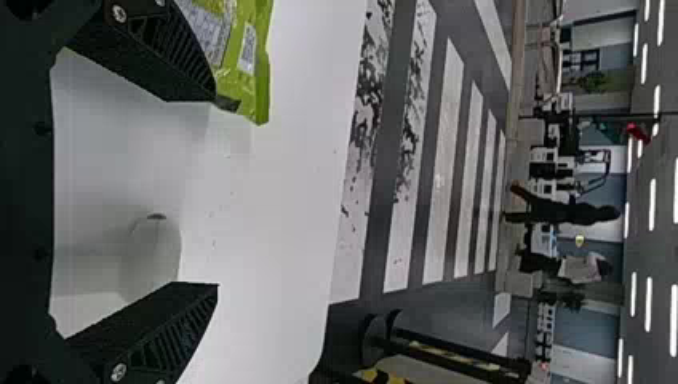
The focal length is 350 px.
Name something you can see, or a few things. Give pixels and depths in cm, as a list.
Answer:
- scanner [155,253]: 25.5 cm

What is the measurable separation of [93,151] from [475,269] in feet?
15.814

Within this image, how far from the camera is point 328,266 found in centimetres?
51.4

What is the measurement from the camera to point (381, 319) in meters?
2.247

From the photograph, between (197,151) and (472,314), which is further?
(472,314)

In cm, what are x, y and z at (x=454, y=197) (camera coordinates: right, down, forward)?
(114.4, 7.4, 359.7)

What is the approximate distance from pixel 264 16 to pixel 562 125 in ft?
31.328

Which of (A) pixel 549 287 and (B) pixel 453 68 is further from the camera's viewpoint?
(A) pixel 549 287

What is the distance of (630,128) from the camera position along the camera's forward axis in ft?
16.538

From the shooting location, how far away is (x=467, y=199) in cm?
400.5

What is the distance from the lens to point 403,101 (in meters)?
2.439

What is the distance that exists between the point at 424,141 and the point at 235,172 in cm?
258.4

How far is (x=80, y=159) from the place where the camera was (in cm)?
25.1

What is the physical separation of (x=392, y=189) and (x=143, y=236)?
7.093 ft

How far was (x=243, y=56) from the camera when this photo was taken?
0.297 m

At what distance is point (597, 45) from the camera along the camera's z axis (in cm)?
1155.0

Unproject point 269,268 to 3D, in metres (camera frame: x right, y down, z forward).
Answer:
(-0.089, 0.093, 0.414)

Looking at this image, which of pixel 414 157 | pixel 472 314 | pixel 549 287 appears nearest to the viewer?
pixel 414 157
